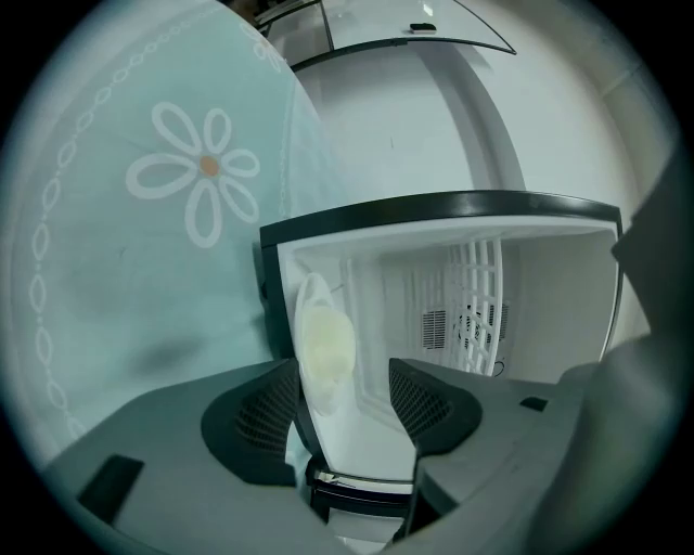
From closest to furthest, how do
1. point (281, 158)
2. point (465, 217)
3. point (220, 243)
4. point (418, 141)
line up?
point (465, 217) < point (220, 243) < point (281, 158) < point (418, 141)

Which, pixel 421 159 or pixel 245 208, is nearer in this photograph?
pixel 245 208

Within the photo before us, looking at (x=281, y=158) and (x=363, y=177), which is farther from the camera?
(x=363, y=177)

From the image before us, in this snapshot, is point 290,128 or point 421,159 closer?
point 290,128

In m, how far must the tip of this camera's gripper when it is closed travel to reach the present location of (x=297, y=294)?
0.083

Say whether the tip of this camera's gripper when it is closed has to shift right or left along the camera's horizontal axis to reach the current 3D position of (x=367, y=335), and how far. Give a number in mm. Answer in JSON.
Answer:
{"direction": "right", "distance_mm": 36}

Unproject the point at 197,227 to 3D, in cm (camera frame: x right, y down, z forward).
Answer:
(-12.7, -4.2, 10.8)

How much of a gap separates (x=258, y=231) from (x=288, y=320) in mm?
112

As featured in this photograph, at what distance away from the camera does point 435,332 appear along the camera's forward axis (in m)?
0.310

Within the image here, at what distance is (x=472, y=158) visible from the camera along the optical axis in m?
0.528

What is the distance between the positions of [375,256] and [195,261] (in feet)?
0.932

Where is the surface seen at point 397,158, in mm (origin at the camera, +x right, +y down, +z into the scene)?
(220, -517, 610)

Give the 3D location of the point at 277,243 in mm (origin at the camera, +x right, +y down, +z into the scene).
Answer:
(-67, -32, 147)

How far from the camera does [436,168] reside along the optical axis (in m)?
0.578

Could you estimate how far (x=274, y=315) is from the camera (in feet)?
0.518

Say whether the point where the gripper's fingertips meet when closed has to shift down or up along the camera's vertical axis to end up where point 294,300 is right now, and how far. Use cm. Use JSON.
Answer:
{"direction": "up", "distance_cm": 2.9}

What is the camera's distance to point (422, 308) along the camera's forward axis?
31.3cm

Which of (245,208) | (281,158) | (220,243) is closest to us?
(220,243)

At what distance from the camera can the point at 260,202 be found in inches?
7.21

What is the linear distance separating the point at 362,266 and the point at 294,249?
0.201 m

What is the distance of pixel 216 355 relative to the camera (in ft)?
0.368

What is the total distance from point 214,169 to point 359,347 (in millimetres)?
388

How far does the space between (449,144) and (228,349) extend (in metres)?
0.968

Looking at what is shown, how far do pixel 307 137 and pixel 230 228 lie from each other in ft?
1.086

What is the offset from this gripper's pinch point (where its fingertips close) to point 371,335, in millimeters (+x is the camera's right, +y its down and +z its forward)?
(45, 75, 234)

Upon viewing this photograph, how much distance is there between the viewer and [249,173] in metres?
0.163

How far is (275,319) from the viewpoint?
158 mm
